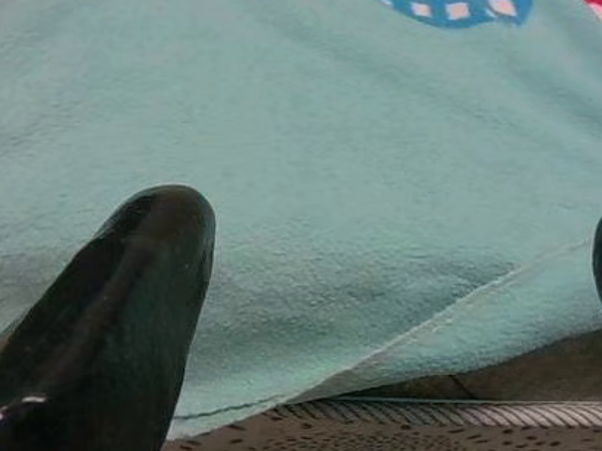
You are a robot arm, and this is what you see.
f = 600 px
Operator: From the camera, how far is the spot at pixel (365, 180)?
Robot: I'd estimate 23.6 cm.
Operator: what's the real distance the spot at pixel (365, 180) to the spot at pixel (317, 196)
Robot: Roughly 2.3 cm in a straight line.
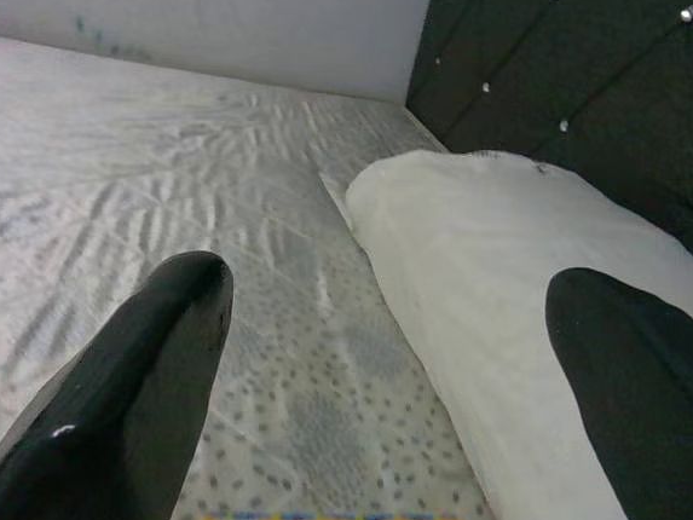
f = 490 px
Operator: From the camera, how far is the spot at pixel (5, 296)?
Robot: I'd estimate 45.5 cm.
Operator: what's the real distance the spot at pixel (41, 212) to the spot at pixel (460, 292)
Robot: Roughly 49.1 cm in a straight line.
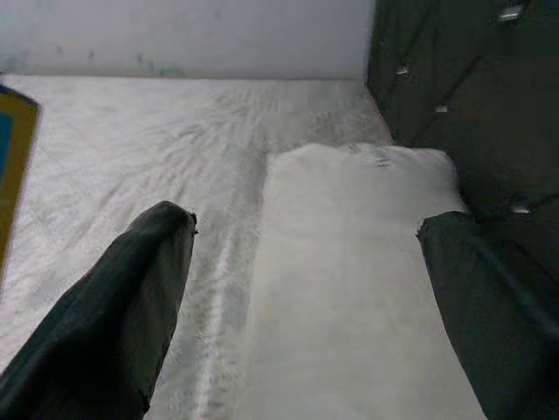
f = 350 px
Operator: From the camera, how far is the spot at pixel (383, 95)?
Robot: I'd estimate 103.3 cm.
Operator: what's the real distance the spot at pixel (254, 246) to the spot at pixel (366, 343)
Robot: Roughly 35.2 cm in a straight line.
